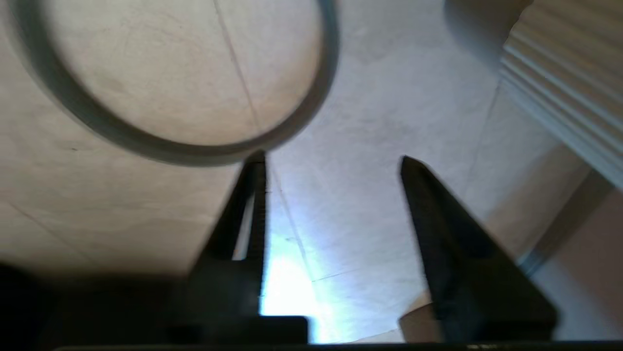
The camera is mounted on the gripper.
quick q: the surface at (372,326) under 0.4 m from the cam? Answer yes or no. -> no
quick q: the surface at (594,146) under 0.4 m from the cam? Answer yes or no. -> yes
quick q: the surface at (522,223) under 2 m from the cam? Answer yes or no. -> yes
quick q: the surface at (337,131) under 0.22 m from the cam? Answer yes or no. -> no
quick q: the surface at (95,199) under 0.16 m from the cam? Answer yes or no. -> no
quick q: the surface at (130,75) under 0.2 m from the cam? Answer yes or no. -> no
